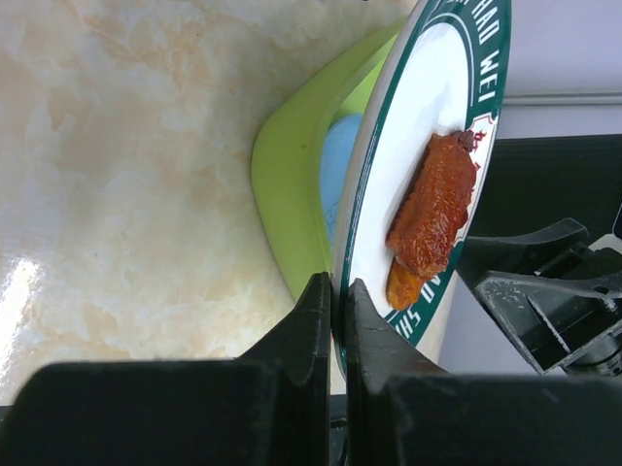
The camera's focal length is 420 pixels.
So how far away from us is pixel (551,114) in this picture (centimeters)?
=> 91.0 centimeters
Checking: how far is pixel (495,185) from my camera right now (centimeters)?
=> 58.8 centimeters
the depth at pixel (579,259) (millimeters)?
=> 299 millimeters
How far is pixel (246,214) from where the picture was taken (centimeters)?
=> 32.7 centimeters
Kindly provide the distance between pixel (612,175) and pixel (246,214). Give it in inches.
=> 18.5 inches
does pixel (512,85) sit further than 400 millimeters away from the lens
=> yep
